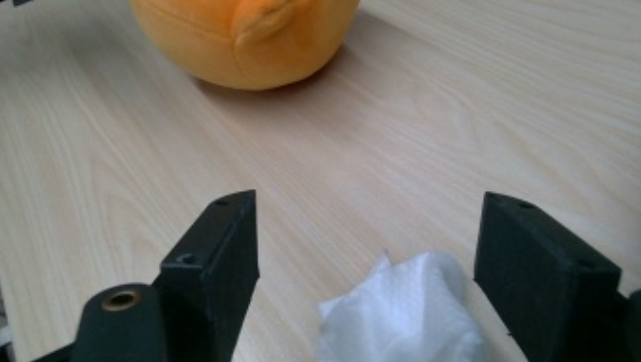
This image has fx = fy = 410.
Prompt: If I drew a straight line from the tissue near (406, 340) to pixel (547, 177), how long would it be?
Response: roughly 4.4 in

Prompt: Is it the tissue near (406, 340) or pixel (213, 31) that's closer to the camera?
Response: the tissue near (406, 340)

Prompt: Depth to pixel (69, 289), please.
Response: roughly 8.1 in

